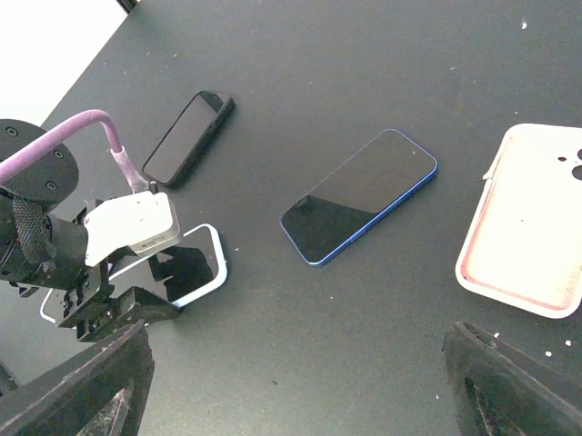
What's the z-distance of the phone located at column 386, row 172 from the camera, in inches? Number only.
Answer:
13.1
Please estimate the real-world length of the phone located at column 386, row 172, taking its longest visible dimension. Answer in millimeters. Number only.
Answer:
149
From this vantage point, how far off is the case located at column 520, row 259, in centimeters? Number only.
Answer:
25.5
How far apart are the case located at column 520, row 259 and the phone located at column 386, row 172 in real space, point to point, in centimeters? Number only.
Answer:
13.0
